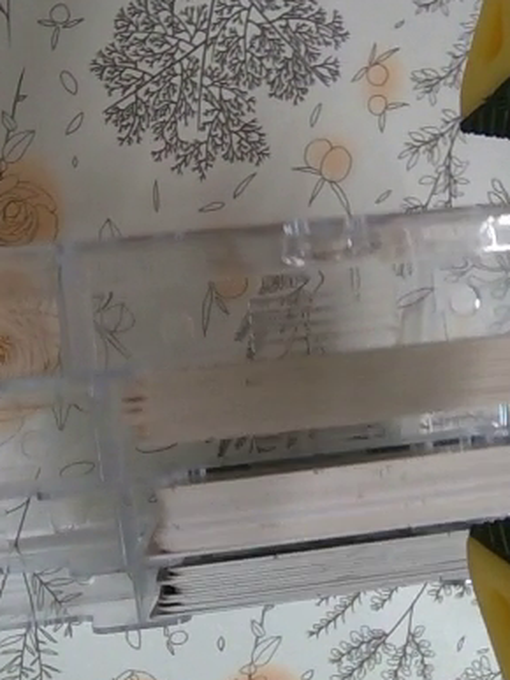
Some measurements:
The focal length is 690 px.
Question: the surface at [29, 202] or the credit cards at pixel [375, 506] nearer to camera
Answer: credit cards at pixel [375, 506]

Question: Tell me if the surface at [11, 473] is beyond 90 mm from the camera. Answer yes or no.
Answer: yes

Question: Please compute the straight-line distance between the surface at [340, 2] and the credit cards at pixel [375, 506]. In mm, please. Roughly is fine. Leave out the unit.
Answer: 154

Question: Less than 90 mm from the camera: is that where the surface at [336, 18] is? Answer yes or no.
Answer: no

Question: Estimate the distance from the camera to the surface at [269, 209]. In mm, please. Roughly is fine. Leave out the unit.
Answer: 210

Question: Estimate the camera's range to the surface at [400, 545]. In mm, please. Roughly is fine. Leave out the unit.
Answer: 143

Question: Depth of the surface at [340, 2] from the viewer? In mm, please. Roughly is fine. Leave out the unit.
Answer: 209

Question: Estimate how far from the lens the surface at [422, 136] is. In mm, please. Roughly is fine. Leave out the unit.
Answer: 214

